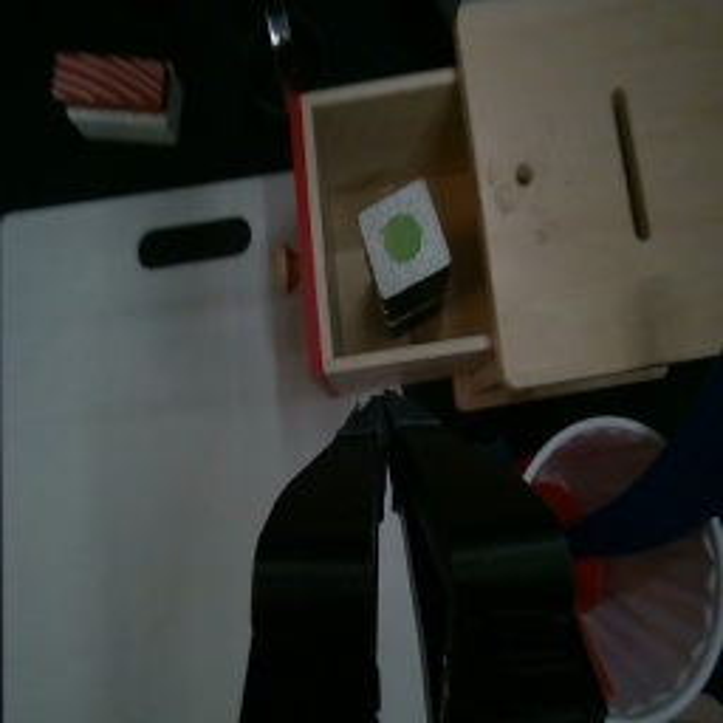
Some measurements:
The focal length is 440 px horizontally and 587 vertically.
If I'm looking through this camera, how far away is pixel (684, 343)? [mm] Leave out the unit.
201
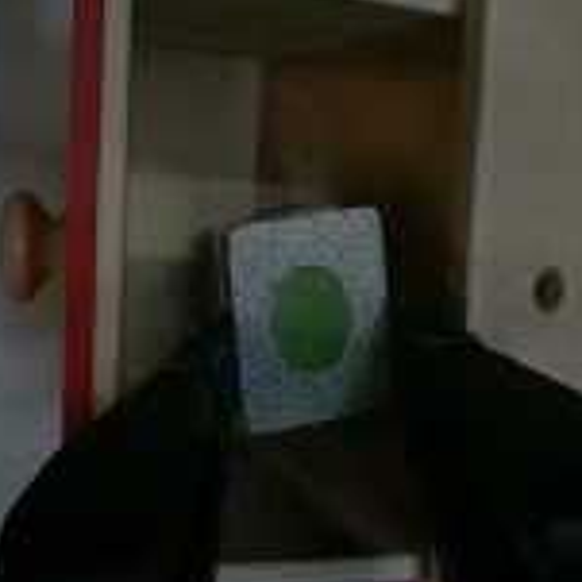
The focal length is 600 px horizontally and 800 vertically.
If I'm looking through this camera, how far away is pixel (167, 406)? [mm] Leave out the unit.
99
